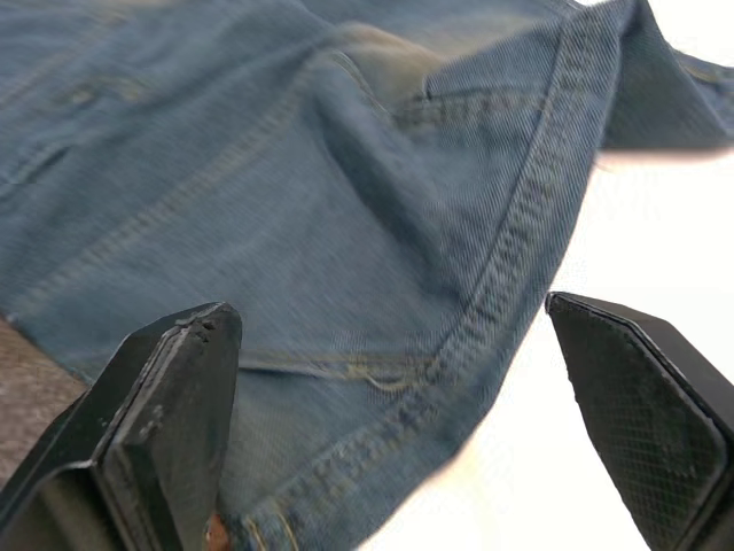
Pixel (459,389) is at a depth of one hundred forty-six millimetres.
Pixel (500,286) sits one hundred fifty-six millimetres from the camera.
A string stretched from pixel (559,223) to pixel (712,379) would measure one hundred eleven millimetres.
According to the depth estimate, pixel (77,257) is one hundred sixty-two millimetres from the camera.
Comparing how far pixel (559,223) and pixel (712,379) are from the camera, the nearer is pixel (712,379).
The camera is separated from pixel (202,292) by one hundred fifty-five millimetres.
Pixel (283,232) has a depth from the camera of one hundred seventy-one millimetres.
